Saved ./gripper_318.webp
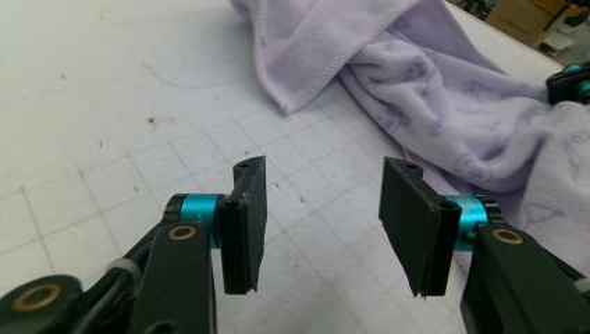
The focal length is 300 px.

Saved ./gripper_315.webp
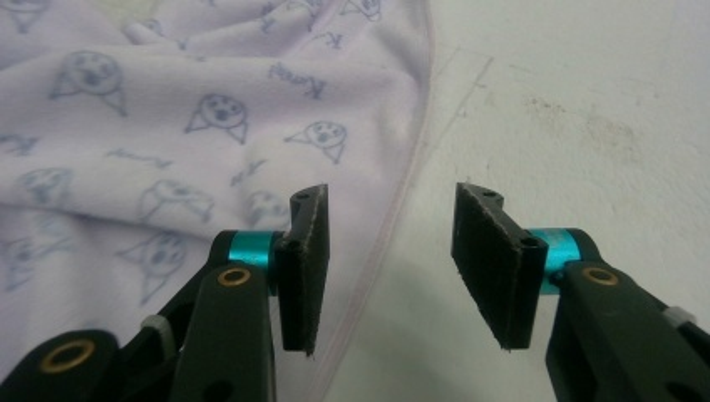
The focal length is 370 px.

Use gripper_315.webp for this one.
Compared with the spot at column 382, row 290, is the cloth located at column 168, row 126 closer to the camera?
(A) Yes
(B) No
B

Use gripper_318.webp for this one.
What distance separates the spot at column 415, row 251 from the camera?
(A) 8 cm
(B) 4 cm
A

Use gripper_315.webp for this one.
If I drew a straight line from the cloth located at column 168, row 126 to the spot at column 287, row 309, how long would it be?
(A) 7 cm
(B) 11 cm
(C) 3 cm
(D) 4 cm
B

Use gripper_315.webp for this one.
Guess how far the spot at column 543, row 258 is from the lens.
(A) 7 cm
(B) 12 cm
A

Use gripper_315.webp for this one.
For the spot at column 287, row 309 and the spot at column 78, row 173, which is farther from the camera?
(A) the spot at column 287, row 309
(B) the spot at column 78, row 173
B

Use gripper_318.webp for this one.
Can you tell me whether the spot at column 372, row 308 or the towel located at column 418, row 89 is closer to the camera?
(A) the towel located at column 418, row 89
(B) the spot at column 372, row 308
B

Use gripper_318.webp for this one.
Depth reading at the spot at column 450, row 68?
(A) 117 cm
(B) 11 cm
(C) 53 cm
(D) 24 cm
D

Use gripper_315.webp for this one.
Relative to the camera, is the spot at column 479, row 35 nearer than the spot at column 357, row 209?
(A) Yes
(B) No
B

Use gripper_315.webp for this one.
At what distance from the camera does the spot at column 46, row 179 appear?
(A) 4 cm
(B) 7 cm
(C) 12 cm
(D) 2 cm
C

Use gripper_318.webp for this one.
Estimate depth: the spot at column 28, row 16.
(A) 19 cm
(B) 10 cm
A

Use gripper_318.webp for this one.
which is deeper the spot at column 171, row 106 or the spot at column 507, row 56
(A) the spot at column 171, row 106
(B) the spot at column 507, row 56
B

